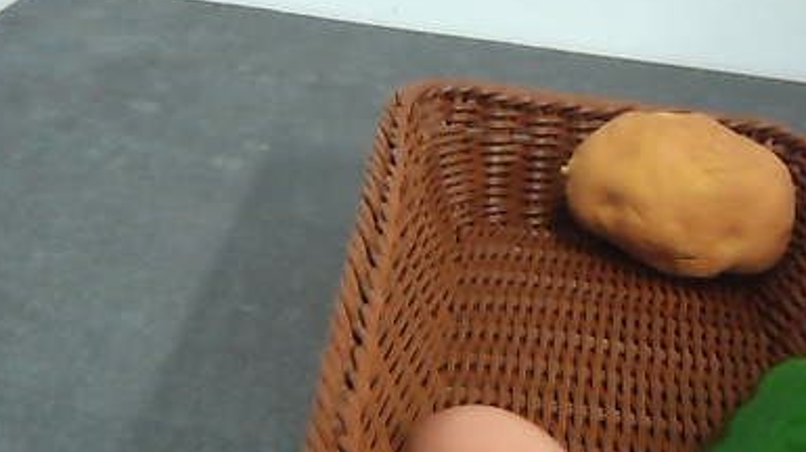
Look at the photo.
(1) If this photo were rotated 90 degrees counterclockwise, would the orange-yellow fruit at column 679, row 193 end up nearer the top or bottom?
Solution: Top.
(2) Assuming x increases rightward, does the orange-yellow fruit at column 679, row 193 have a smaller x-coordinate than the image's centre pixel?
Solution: No.
